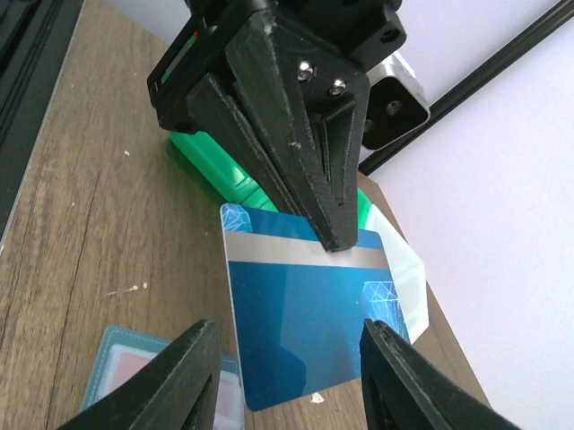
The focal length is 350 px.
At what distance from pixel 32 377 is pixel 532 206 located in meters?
0.745

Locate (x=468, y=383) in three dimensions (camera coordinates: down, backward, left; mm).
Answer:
(282, -577, -306)

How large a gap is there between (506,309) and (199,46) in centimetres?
68.7

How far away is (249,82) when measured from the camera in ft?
0.383

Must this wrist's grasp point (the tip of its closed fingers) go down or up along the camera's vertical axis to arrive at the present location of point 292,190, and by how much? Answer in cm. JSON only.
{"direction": "up", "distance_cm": 4.3}

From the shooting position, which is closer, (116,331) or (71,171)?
(116,331)

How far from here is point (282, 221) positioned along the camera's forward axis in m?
0.113

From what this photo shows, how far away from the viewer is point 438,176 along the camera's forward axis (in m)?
0.789

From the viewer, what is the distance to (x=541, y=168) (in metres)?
0.639

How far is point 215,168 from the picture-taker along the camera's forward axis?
1.188ft

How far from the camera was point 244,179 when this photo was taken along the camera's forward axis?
0.368m

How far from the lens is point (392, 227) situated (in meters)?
0.503

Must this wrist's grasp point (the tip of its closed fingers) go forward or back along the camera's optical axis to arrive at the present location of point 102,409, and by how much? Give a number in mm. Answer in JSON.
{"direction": "back", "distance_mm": 41}

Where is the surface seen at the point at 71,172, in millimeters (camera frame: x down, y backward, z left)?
(-34, -276, 170)

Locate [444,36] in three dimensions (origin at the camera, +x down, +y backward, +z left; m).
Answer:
(-0.356, -0.690, -0.317)

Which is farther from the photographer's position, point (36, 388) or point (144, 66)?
point (144, 66)

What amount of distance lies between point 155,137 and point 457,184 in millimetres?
633

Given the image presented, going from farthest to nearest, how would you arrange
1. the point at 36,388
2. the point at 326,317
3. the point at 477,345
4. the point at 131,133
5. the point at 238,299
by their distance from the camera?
the point at 477,345
the point at 131,133
the point at 36,388
the point at 326,317
the point at 238,299

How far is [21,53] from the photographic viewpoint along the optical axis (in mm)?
319

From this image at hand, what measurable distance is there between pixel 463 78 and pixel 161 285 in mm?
797

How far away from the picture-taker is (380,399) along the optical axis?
0.279ft

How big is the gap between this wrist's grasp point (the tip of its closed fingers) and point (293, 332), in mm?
4

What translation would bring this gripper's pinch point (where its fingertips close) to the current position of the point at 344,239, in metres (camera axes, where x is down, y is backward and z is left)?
(-0.026, -0.030, -0.020)

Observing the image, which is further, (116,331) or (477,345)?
(477,345)

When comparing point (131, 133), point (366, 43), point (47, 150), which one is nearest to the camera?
point (366, 43)

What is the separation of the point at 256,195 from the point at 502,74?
2.252 ft

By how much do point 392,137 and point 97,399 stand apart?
22.3 centimetres
